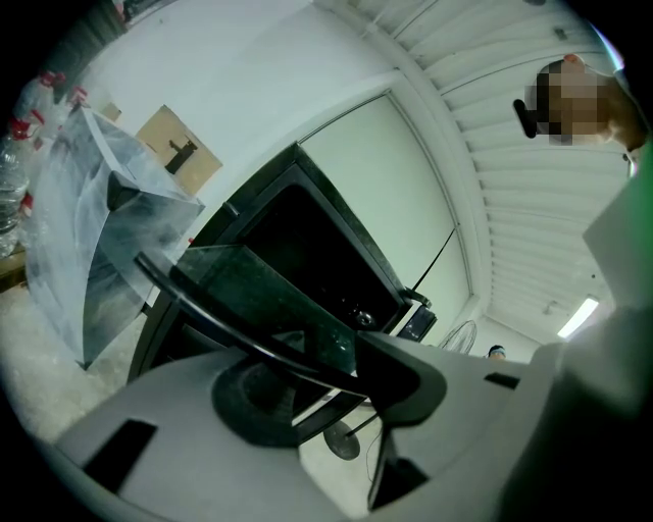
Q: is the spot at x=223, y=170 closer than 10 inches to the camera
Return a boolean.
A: False
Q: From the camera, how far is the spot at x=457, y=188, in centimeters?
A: Approximately 133 centimeters.
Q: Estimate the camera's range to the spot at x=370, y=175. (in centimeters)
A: It's roughly 109 centimeters from the lens.
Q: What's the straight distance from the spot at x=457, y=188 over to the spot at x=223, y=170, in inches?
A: The distance is about 83 inches.
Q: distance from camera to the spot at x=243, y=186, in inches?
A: 6 inches, roughly.
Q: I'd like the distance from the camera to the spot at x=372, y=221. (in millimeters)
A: That's 1181 millimeters.
